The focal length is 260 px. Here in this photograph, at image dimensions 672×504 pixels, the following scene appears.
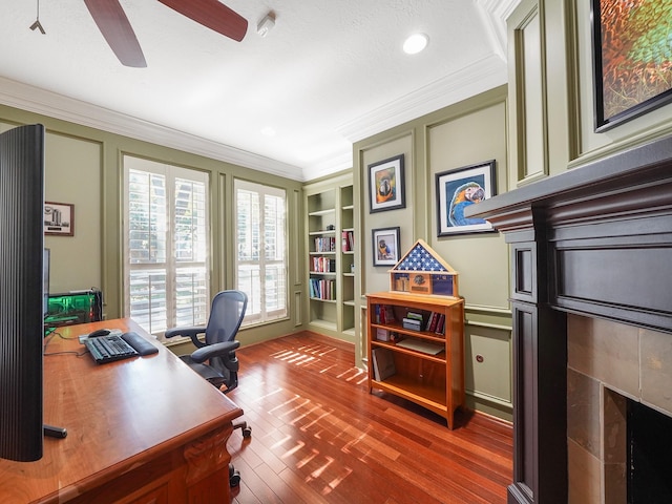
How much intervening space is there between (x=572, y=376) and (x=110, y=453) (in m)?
1.58

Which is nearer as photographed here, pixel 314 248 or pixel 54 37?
pixel 54 37

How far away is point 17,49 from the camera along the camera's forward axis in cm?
180

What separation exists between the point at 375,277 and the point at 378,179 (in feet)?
3.39

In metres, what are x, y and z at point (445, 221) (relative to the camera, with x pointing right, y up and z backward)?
(0.94, 0.27, -2.25)

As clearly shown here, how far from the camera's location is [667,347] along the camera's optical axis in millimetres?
741

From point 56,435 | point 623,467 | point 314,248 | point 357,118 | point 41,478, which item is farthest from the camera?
point 314,248

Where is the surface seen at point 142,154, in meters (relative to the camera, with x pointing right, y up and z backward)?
(-2.12, 1.06, -2.88)

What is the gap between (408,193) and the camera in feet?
8.20

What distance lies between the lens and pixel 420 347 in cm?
220

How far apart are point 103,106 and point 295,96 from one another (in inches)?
74.7

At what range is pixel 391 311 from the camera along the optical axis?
2506mm

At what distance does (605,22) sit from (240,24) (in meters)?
1.39

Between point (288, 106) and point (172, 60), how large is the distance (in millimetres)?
958

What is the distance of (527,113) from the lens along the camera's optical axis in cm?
122

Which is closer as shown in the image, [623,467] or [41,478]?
[41,478]

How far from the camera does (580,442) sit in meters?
1.02

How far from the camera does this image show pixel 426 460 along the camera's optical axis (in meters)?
1.64

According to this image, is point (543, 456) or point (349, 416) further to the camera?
point (349, 416)

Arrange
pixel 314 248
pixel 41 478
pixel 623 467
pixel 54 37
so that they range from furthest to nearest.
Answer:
pixel 314 248 > pixel 54 37 > pixel 623 467 > pixel 41 478

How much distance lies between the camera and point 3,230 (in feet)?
1.84

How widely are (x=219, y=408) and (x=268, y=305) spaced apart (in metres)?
3.16

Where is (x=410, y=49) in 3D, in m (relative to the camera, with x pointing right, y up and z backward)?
(0.51, 1.40, -1.81)
